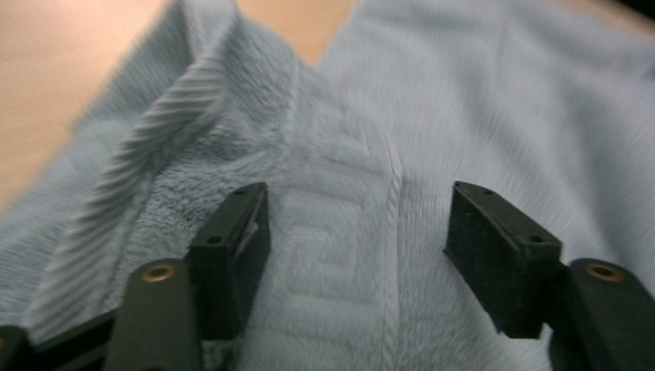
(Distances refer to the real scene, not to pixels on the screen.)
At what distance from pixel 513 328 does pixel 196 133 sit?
12.9 centimetres

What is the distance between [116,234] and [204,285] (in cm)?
5.7

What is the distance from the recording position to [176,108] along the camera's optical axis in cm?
12.8

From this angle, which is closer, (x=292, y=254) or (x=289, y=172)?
(x=292, y=254)

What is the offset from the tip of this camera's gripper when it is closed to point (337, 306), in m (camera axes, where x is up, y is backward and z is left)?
(-0.034, 0.001, 0.007)

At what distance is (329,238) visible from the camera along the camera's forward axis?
0.14 meters

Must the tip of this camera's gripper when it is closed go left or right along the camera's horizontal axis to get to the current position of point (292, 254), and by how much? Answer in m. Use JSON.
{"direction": "left", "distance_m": 0.023}

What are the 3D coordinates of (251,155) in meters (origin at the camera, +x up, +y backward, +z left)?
(0.013, -0.149, 0.033)

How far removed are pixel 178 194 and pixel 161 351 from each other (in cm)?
8.5

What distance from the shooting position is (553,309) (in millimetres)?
68

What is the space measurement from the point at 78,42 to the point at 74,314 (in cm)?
17.2

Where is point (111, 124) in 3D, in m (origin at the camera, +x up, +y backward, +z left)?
(0.028, -0.154, 0.099)

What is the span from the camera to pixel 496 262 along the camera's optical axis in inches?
3.11

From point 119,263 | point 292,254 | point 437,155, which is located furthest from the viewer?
point 437,155

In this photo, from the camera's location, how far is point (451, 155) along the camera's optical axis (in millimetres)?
176

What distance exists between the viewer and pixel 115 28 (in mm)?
207

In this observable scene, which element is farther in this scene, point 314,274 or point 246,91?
point 246,91

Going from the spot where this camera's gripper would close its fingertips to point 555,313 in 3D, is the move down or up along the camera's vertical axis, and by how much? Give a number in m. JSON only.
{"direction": "down", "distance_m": 0.019}

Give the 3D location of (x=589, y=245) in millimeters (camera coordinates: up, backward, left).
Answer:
(-29, -158, -125)

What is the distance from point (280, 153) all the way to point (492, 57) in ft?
0.52

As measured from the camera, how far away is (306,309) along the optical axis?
109mm

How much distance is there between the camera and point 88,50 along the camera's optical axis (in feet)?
0.63

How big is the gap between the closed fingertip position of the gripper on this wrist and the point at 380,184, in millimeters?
47

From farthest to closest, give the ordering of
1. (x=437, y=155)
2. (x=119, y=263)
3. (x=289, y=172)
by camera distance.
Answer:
(x=437, y=155) > (x=289, y=172) > (x=119, y=263)

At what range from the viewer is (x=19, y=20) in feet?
0.63

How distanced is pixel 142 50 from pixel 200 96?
0.182 ft
